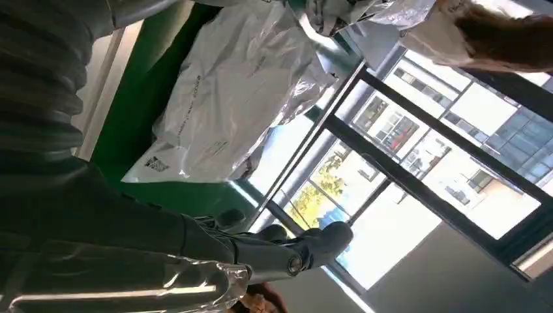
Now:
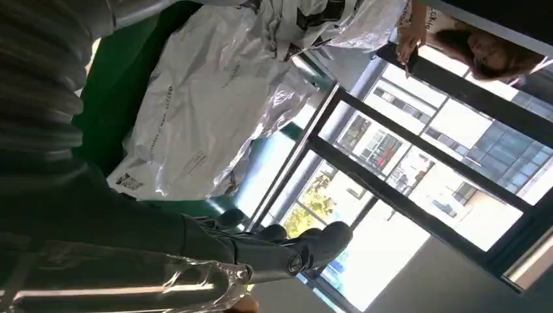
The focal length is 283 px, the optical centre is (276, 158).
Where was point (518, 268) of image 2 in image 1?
[529, 257]
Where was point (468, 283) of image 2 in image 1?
[475, 269]
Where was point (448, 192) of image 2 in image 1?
[462, 179]
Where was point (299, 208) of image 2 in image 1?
[310, 187]
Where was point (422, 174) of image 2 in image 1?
[437, 159]
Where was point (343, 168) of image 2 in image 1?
[357, 148]
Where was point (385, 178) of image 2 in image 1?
[399, 161]
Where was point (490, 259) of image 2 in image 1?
[500, 247]
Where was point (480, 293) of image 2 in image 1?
[486, 280]
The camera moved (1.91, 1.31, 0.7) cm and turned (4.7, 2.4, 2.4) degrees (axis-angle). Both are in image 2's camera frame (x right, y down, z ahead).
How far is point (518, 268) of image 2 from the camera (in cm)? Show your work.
Match in image 1: (529, 257)
Lens distortion: small
With the camera's turn undone = (529, 257) rotated by (-4.7, -2.4, -2.4) degrees = (520, 269)
Disparity in x = 520 − 518 = 2 px, too small to triangulate
Estimated depth ≈ 240.9 cm
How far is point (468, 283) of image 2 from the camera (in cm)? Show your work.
Match in image 1: (475, 269)
Lens distortion: small
With the camera's turn undone = (475, 269) rotated by (-4.7, -2.4, -2.4) degrees = (469, 285)
Disparity in y = 285 − 283 = 2 px, too small to triangulate
Estimated depth ≈ 254.7 cm
